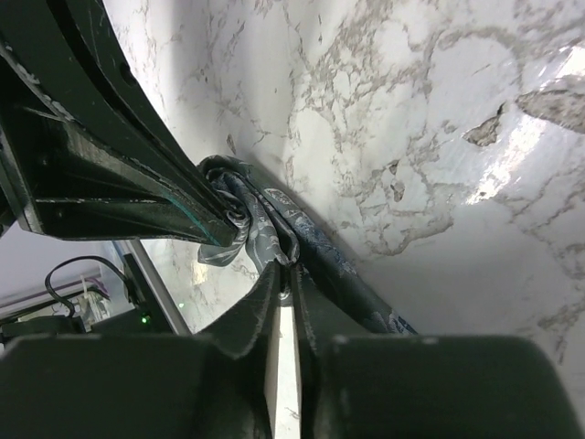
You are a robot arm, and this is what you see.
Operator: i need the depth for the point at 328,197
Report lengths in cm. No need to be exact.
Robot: 14 cm
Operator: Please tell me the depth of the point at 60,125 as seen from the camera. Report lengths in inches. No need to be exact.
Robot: 5 in
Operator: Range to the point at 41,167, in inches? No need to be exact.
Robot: 5 in
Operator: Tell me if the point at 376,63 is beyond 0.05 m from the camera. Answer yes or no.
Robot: yes
